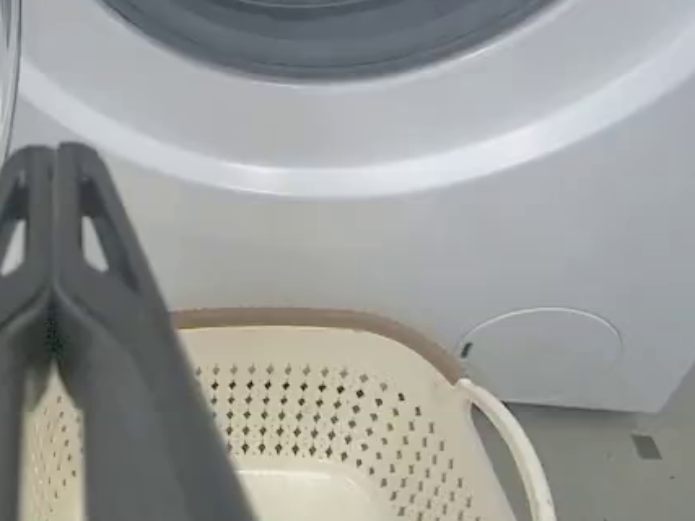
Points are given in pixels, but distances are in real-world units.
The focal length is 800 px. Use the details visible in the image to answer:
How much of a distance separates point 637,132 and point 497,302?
0.158m

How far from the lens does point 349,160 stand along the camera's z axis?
1.779 ft

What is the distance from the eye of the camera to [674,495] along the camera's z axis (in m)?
0.729

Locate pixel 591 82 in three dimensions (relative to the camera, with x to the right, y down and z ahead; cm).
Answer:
(13.6, -10.4, 51.8)

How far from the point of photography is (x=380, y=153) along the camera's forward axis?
0.541 meters

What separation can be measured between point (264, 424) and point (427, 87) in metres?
0.279

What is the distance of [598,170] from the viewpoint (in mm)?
547

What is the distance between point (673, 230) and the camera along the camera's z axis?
58.9 cm

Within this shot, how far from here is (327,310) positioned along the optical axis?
1.904 ft

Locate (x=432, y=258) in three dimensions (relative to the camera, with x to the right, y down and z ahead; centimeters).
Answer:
(5.3, -0.2, 59.2)

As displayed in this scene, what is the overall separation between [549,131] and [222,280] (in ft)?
0.765

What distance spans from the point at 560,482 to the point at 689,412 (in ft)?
0.460

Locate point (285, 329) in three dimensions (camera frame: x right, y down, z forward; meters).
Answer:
(-0.043, 0.049, 0.580)

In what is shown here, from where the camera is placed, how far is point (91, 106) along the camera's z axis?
1.617 ft

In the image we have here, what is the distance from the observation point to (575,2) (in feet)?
1.583

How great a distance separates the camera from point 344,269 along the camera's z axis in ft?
1.948
